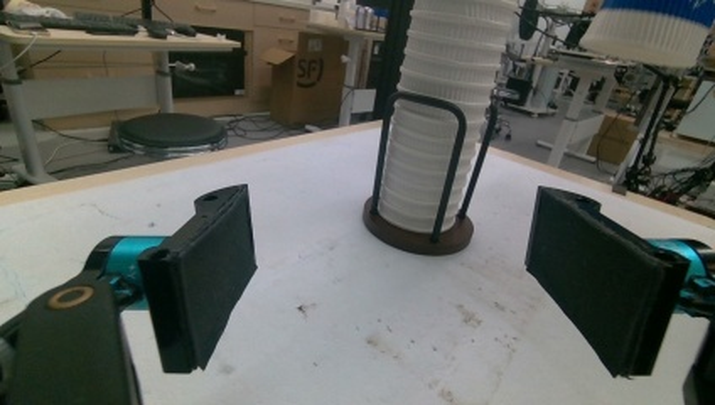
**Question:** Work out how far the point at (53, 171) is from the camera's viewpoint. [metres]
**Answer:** Roughly 1.635 metres.

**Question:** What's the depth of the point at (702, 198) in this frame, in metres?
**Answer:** It's 2.296 metres away.

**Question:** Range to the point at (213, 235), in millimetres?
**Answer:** It's roughly 80 millimetres from the lens.

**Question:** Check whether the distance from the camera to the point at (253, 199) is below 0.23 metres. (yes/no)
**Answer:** no

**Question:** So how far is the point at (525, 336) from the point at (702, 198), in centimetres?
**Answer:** They're about 291.0 centimetres apart.

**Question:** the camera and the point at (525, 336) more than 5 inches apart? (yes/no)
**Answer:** yes

